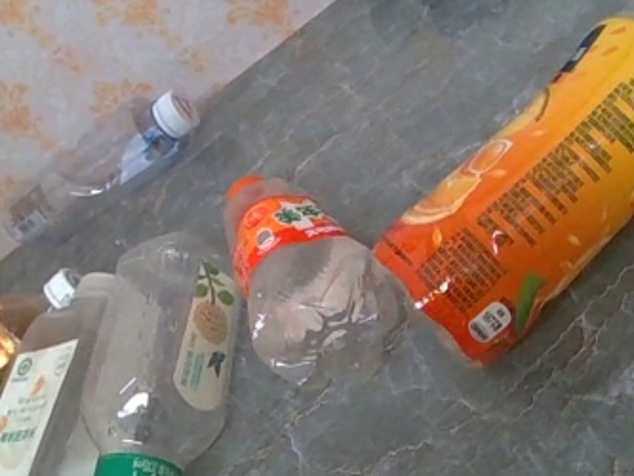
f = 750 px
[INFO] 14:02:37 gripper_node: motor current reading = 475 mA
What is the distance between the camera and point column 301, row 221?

The depth is 339 mm.

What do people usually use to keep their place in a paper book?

A bookmark

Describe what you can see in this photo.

Several clear plastic bottles, which look empty, are scattered on a grey surface with a stone-like pattern. One on the right has a large orange and yellow wrapper, and another near the middle has a red-orange label. A pale area with an orange floral pattern is visible in the top left corner.

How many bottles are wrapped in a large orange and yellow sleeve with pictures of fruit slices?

One

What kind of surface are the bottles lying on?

A grey, marble-patterned surface

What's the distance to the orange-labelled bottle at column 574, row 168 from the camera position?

254 mm or so.

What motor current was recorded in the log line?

475 mA

